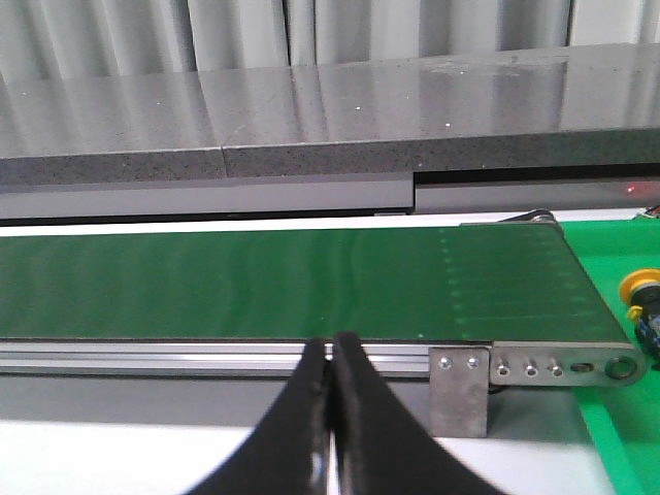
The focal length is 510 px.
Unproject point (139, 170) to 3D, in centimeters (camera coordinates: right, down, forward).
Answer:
(-22.6, -7.8, 61.6)

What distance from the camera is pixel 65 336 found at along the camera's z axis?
324mm

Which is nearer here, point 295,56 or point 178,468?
point 178,468

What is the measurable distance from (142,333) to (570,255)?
29.7 cm

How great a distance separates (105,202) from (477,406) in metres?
0.535

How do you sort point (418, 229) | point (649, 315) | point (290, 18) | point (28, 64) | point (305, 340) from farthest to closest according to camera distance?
point (28, 64), point (290, 18), point (418, 229), point (649, 315), point (305, 340)

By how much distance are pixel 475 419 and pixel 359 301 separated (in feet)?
0.325

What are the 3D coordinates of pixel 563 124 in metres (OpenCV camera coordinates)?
(0.258, -0.121, 0.558)

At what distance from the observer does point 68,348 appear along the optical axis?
32.4 cm

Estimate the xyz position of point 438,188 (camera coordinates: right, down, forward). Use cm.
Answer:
(13.2, -5.6, 60.0)

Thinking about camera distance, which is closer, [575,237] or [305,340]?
[305,340]

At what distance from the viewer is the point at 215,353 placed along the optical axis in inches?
12.38

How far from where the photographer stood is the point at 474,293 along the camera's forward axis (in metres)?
0.331

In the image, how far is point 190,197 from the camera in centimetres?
63.8

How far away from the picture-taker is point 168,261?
0.405 metres

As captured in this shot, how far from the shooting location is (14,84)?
1142 millimetres

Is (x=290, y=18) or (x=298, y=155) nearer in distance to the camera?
(x=298, y=155)

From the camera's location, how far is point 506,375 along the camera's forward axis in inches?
11.14

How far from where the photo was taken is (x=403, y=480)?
63 millimetres

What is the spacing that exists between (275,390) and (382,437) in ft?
1.008

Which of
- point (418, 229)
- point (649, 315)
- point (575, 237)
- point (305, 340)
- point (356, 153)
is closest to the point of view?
point (305, 340)

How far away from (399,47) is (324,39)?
167mm
